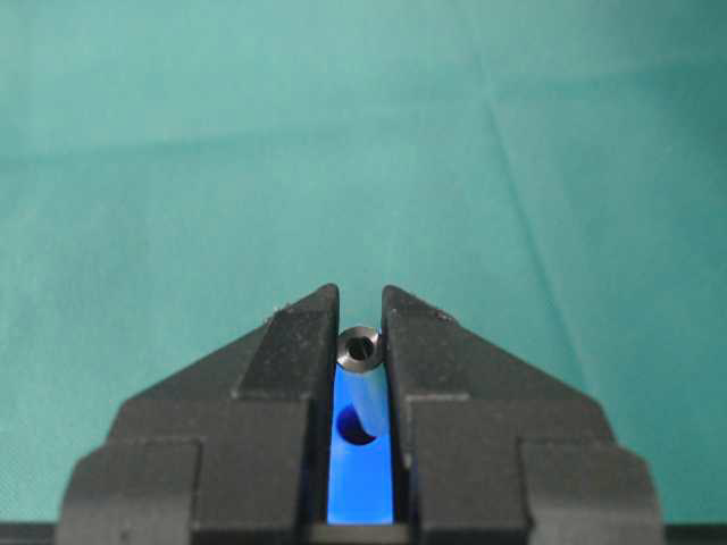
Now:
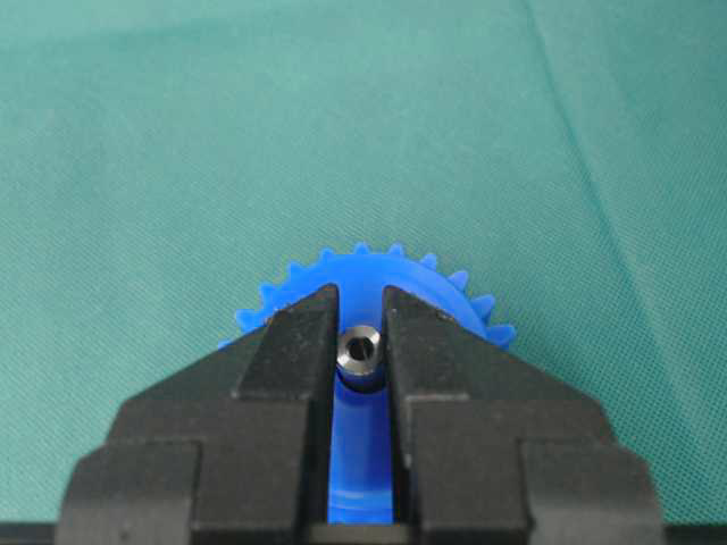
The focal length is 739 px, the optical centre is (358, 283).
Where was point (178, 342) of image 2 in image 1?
hidden
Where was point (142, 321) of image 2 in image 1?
hidden
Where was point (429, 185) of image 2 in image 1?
[414, 275]
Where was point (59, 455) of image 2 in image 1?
hidden
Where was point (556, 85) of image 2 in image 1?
[519, 193]
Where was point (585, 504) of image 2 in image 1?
on the gripper
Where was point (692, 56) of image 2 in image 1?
[632, 170]
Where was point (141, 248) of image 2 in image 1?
[176, 323]
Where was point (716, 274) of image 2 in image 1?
[646, 353]
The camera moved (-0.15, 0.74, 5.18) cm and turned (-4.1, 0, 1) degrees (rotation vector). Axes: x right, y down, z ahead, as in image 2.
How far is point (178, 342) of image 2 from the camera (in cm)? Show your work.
Same point in image 1: hidden, so can't triangulate
Depth by eye ≈ 22.1 cm
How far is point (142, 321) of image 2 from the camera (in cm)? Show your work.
Same point in image 1: hidden, so can't triangulate
Depth by eye ≈ 22.4 cm
